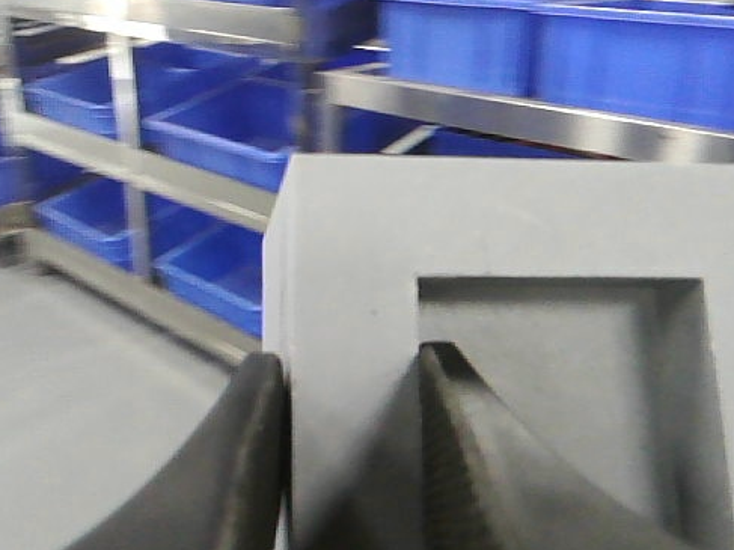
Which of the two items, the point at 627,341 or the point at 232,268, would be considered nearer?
the point at 627,341

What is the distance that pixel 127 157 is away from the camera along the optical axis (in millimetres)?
2015

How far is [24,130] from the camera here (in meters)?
2.36

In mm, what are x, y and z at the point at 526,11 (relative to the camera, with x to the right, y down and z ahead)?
(264, -436, 1210)

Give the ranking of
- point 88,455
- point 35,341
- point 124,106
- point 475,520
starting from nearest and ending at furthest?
point 475,520, point 88,455, point 124,106, point 35,341

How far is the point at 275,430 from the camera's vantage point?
0.10 metres

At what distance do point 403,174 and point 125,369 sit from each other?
2065 mm

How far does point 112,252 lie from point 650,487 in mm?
2245

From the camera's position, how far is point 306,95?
1482 mm

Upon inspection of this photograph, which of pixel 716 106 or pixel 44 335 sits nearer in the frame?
pixel 716 106

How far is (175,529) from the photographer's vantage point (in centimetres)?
7.2

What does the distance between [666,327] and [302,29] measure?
4.645ft

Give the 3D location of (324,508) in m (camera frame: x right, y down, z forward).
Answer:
(-0.006, 0.035, 0.115)

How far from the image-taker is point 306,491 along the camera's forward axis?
0.12 m

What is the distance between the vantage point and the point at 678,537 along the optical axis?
13.6 cm

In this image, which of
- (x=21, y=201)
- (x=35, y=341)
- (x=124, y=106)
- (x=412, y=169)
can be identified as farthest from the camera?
(x=21, y=201)

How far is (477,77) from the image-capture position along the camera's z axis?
133.9 cm

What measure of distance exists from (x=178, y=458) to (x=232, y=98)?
202.2 cm

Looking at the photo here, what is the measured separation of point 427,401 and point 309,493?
2.3 centimetres

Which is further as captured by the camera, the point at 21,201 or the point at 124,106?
the point at 21,201

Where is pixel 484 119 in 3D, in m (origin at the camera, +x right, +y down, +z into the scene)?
(0.199, -0.262, 1.246)

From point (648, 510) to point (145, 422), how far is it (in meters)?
1.84

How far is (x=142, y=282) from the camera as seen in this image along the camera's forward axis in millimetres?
2168
